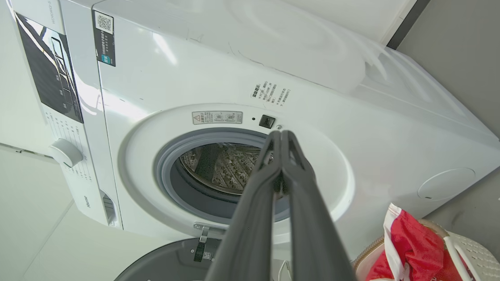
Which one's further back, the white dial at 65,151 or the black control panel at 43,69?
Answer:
The white dial
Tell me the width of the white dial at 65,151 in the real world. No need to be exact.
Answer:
Around 5 cm
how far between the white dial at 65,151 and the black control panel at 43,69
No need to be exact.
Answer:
Around 17 cm
